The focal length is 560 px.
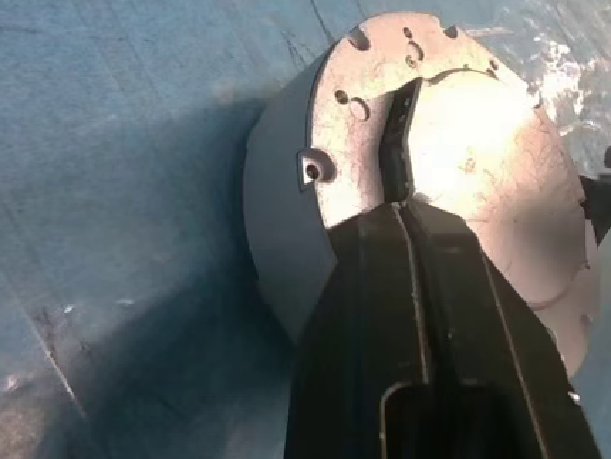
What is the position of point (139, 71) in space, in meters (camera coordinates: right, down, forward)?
(-0.037, -0.035, 0.124)

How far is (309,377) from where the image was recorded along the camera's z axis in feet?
0.213

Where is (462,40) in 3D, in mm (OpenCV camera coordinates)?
(42, -50, 143)

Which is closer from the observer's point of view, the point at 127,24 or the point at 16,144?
the point at 16,144

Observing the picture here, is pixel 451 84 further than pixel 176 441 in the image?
Yes

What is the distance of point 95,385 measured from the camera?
0.322 feet

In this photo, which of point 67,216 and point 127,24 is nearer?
point 67,216

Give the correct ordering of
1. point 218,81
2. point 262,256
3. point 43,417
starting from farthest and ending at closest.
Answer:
1. point 218,81
2. point 262,256
3. point 43,417

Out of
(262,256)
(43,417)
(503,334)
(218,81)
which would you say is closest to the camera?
(503,334)

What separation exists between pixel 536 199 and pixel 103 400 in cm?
10.0

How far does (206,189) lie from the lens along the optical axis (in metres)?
0.125

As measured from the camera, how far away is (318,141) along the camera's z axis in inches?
4.02

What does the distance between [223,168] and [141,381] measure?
1.98 inches

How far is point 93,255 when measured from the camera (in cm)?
10.5

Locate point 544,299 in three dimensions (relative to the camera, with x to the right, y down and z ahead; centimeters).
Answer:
(5.3, 1.6, 12.3)

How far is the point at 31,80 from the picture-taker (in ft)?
0.354

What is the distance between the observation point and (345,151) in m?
0.105

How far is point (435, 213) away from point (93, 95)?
0.073m

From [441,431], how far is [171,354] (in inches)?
2.39

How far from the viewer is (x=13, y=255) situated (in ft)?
0.316

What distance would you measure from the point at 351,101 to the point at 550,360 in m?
0.066

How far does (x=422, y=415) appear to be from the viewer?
0.062 metres

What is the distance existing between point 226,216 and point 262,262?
17 millimetres
